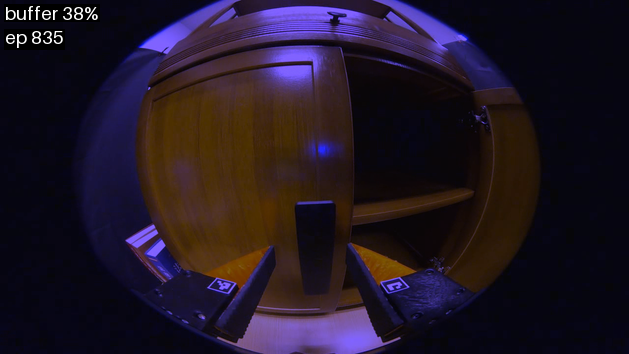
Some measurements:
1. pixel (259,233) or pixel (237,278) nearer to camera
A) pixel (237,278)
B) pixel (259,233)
A) pixel (237,278)
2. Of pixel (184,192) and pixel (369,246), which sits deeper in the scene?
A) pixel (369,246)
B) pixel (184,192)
A) pixel (369,246)
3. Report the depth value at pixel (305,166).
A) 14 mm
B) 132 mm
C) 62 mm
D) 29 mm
B) 132 mm
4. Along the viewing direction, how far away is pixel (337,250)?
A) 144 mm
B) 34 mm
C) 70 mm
A) 144 mm
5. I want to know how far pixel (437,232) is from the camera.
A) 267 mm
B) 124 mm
A) 267 mm
